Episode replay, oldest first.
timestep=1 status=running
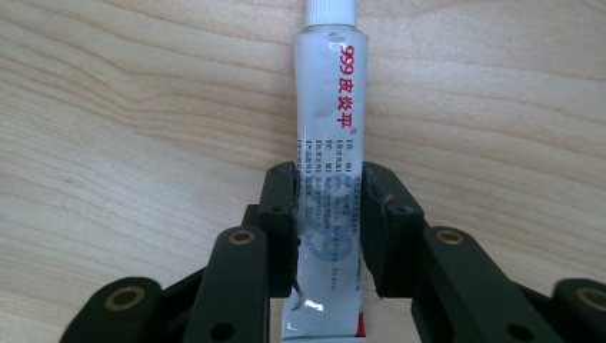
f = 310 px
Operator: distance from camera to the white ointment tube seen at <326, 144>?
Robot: 79mm
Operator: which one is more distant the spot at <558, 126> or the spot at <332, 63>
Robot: the spot at <558, 126>
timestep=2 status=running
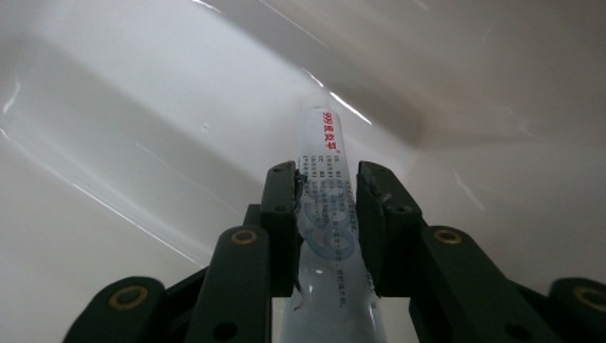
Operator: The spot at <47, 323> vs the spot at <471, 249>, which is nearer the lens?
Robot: the spot at <471, 249>
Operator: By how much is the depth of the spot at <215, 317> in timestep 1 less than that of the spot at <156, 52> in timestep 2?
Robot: 121mm
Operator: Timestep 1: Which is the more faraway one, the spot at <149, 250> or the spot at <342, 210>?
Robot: the spot at <149, 250>
